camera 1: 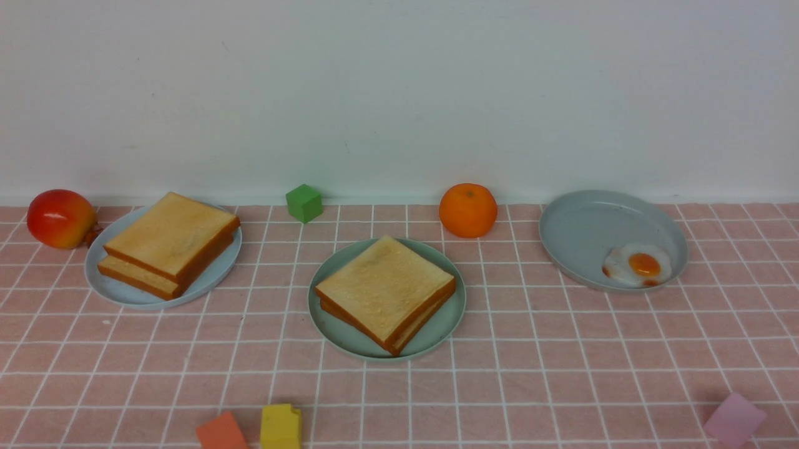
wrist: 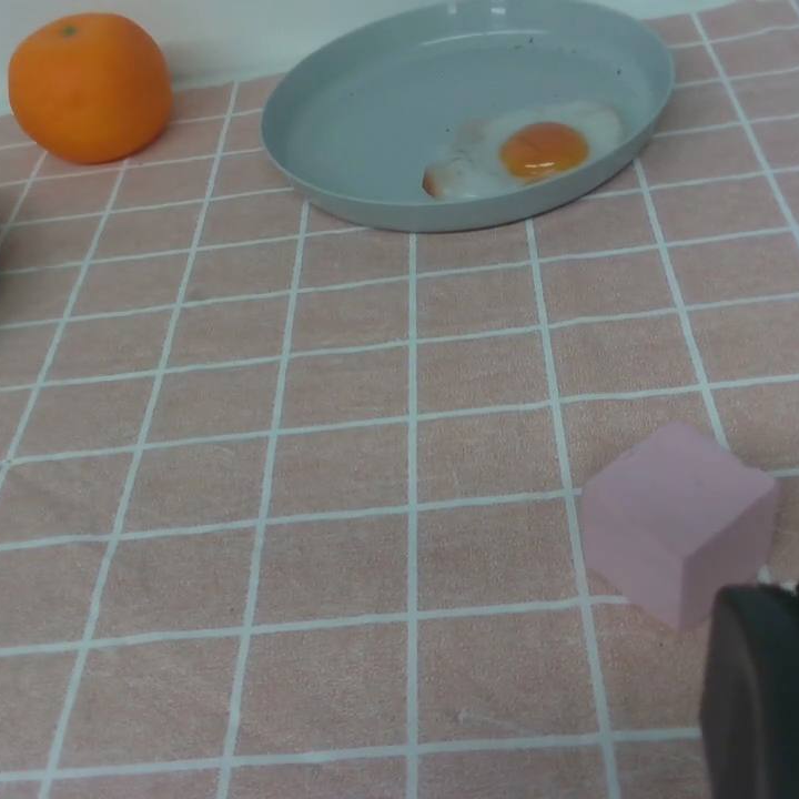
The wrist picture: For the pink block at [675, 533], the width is 0.049 m.
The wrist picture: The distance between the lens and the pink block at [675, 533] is 0.245 m.
